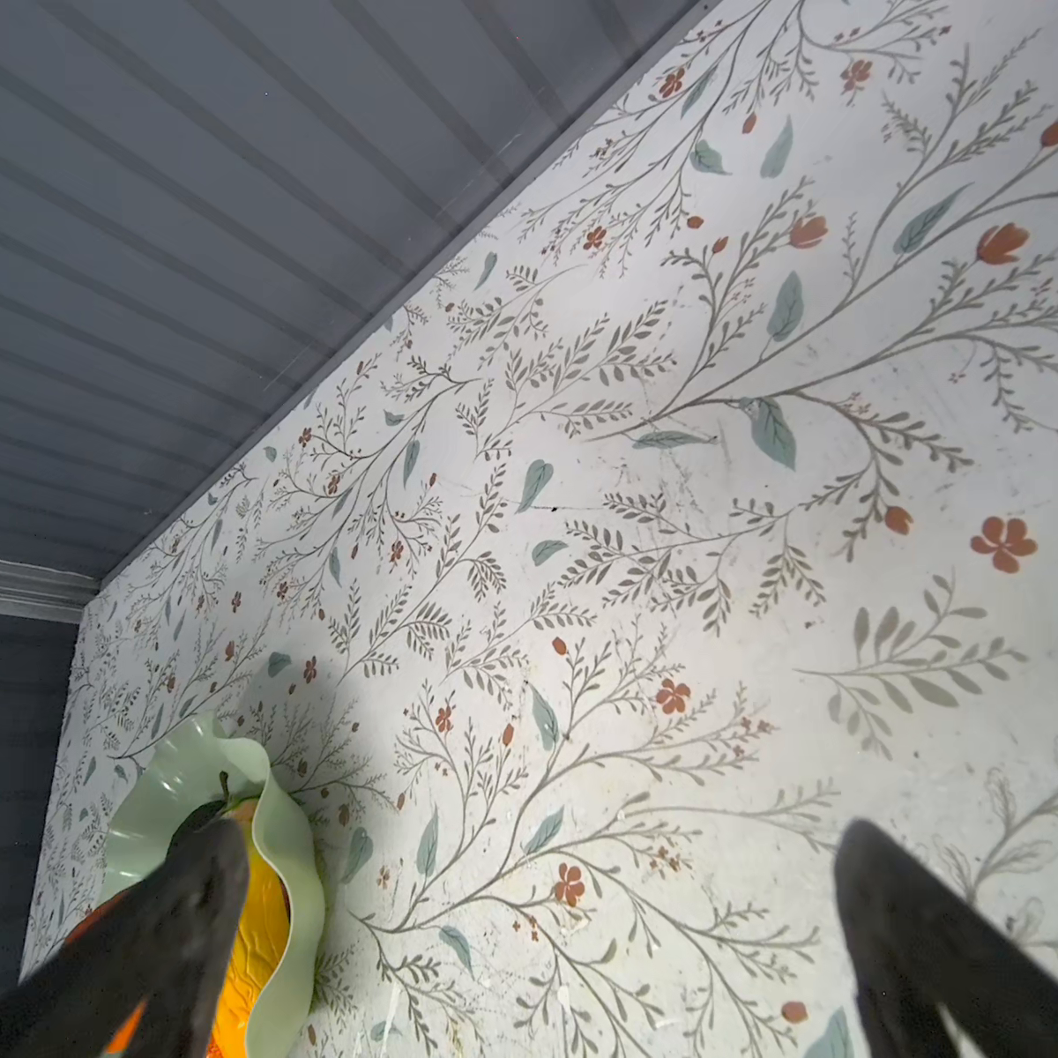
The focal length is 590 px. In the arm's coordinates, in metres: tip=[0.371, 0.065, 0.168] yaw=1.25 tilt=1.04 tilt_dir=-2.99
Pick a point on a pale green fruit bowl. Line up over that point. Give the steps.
Pale green fruit bowl: pixel (176, 787)
Going straight down, the gripper lands at: (809, 819)
Error right in the picture ~ -0.396 m
Error up in the picture ~ 0.012 m
Picture right, in the arm's axes = (cos(yaw), sin(yaw)) = (cos(1.25), sin(1.25)) = (0.315, 0.949)
Picture up, in the arm's axes = (-sin(yaw), cos(yaw)) = (-0.949, 0.315)
Move = error right * picture right + error up * picture up = -0.396 * (0.315, 0.949) + 0.012 * (-0.949, 0.315) = (-0.136, -0.372) m
New position = tip + move = (0.371, 0.065) + (-0.136, -0.372) = (0.235, -0.307) m
Distance to move = sqrt((-0.136)**2 + (-0.372)**2) = 0.396 m
Lined up before moving (within 0.02 m)? 0.396 >= 0.02, so no
